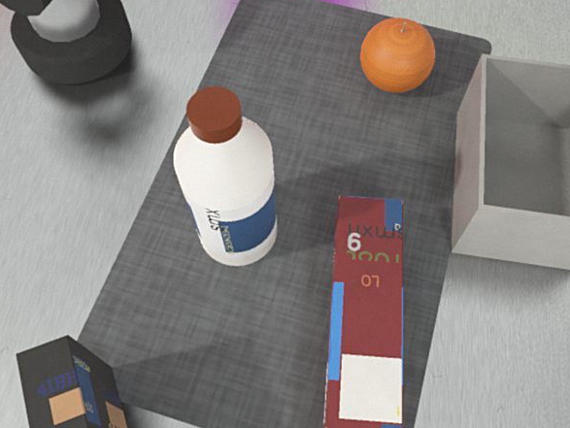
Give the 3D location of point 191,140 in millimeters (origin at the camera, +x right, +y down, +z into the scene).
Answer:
(-54, -43, 349)

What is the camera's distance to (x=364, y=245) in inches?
16.76

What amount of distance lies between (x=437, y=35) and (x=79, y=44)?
1.070 ft

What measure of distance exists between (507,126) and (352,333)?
24.3 centimetres

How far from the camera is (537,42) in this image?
0.558 meters

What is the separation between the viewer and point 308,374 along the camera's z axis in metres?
0.428

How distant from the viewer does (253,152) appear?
1.170ft

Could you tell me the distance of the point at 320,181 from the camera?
1.623 feet

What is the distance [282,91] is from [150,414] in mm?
288

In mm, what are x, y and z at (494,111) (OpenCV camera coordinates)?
(180, -88, 506)

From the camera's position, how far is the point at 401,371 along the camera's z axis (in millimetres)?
387

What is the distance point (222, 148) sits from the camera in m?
0.342

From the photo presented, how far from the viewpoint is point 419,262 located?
1.518 feet

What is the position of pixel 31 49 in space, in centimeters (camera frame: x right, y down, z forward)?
(-21.6, -14.0, 51.6)

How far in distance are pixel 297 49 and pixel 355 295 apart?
25.9cm

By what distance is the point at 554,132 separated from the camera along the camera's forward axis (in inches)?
20.04

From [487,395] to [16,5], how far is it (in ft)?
1.501
